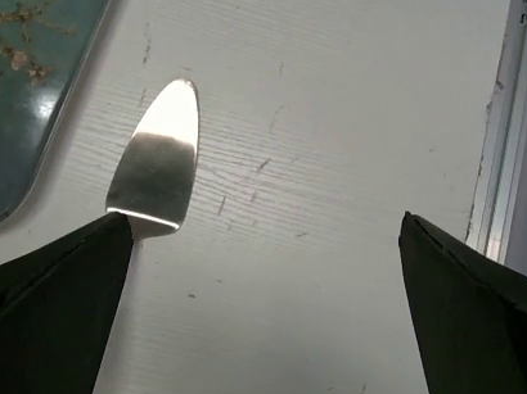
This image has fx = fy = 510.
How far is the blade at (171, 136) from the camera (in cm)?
38.8
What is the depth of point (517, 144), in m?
0.417
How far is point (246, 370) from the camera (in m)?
0.360
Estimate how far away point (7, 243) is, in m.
0.361
